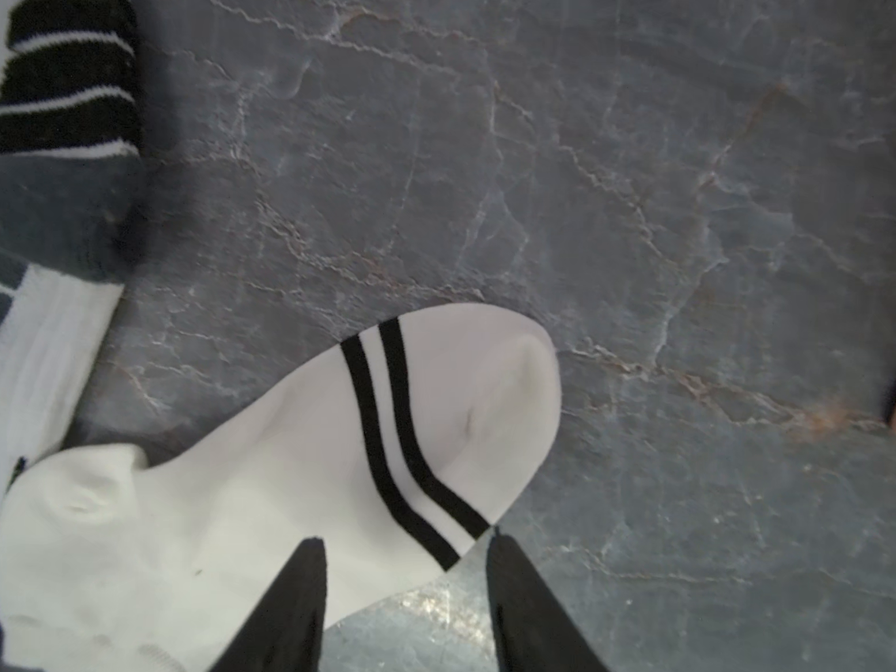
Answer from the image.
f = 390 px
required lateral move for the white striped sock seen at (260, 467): Left
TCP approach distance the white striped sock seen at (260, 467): 29 millimetres
